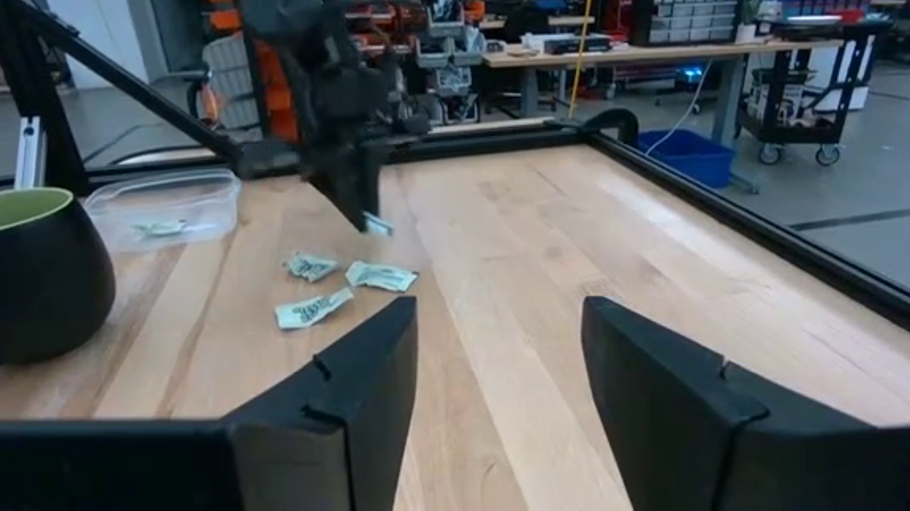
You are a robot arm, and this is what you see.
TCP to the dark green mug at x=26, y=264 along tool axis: 198 mm.
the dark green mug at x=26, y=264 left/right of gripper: Left.
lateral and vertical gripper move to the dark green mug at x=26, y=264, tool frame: Left 280 mm / down 80 mm.
